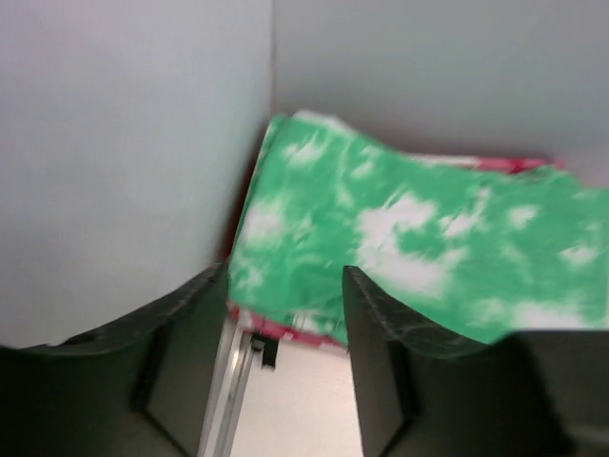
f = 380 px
Depth to the spot at pixel (599, 157), please. Answer: 39.1 centimeters.
Depth to the spot at pixel (342, 326), please. Answer: 32.9 centimeters.
Depth to the spot at pixel (434, 344), please. Answer: 7.1 centimeters.
Depth to the spot at pixel (468, 323), please. Answer: 32.9 centimeters.
Depth to the spot at pixel (425, 135), please. Answer: 40.9 centimeters.
